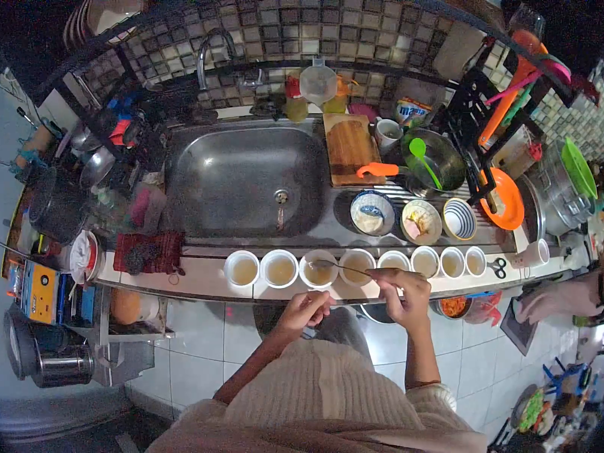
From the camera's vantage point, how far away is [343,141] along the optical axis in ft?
1.877

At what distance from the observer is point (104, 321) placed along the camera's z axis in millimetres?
642

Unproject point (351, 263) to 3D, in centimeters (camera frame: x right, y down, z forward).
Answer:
(9.3, 7.0, 42.8)

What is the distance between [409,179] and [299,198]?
0.339 m

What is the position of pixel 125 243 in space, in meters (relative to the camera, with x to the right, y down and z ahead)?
(-0.473, 0.042, 0.491)

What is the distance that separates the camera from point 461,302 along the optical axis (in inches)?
45.71

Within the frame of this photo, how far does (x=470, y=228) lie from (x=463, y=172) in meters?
0.169

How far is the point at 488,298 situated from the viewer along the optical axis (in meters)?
1.097

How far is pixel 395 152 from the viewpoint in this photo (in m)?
0.595

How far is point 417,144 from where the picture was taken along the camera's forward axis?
1.895ft

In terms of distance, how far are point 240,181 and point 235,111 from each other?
0.236 metres

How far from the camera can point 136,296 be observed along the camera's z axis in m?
0.963

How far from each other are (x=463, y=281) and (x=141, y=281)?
31.99 inches

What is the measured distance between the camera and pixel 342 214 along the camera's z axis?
56.3cm

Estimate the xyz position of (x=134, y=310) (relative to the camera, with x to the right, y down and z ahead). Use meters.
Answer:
(-0.882, 0.434, 0.927)

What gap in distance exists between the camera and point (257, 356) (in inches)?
13.34
